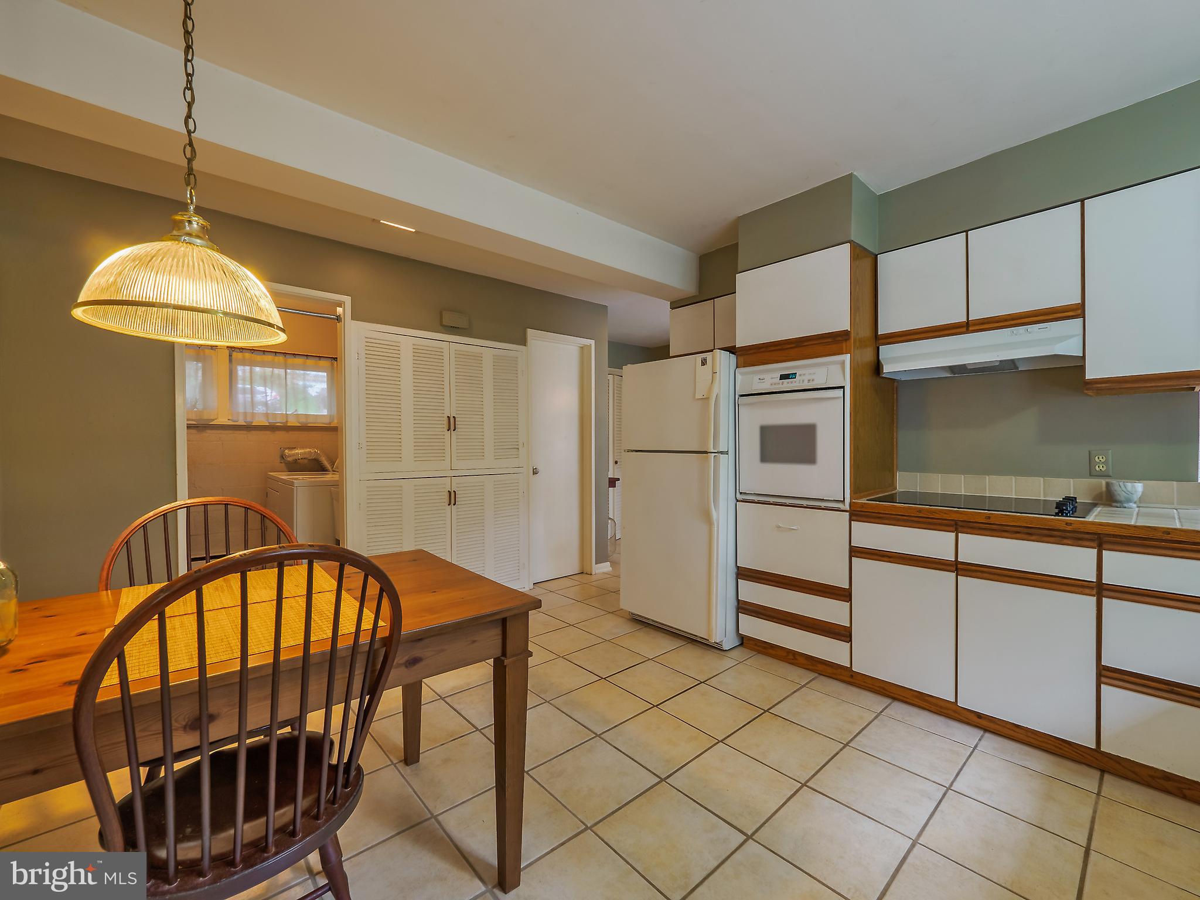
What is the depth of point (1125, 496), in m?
1.95
